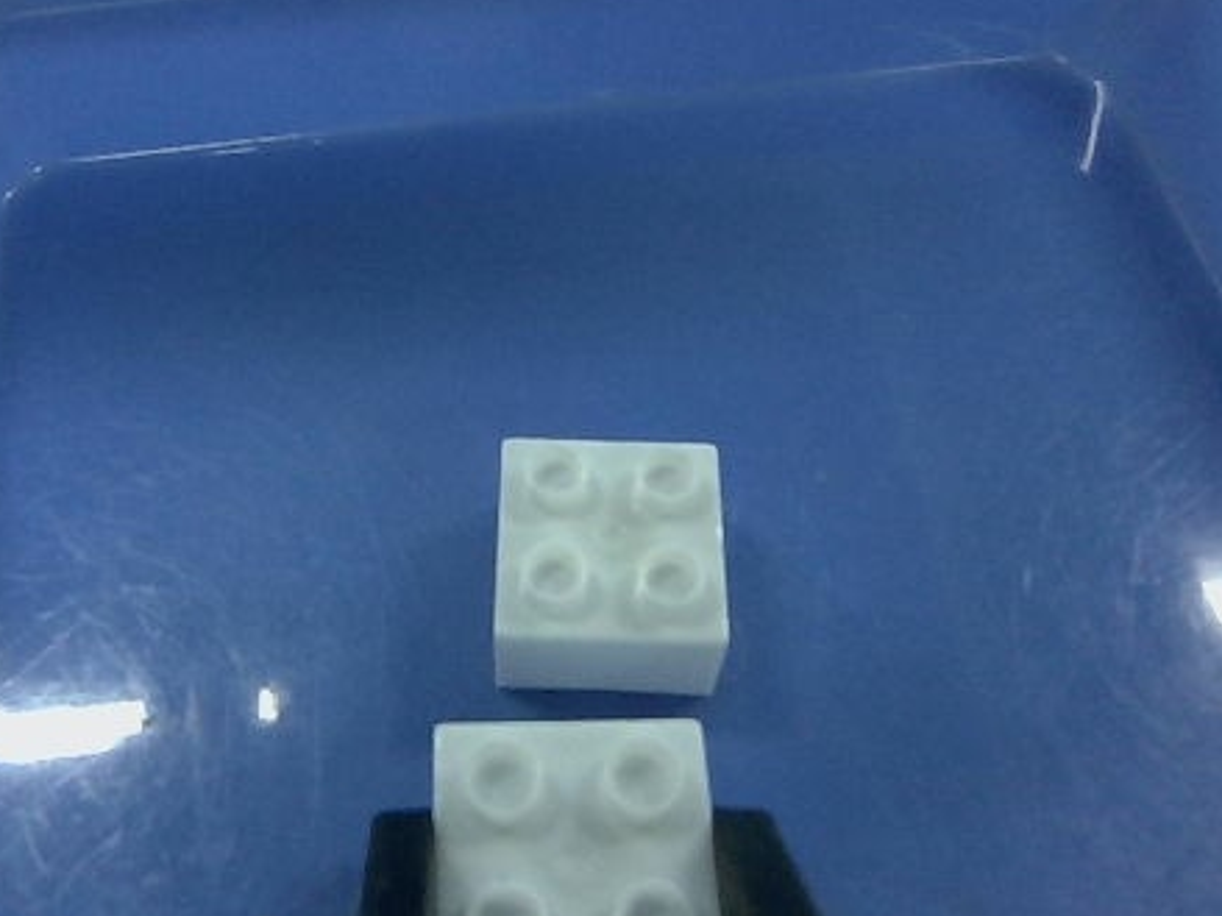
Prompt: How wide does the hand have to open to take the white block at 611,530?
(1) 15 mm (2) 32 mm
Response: 2

